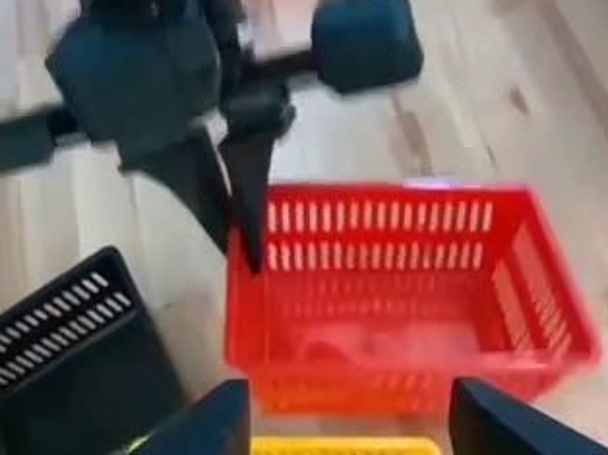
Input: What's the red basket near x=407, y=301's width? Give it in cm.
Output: 15.2cm
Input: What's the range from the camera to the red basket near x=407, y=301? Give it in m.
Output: 0.353m
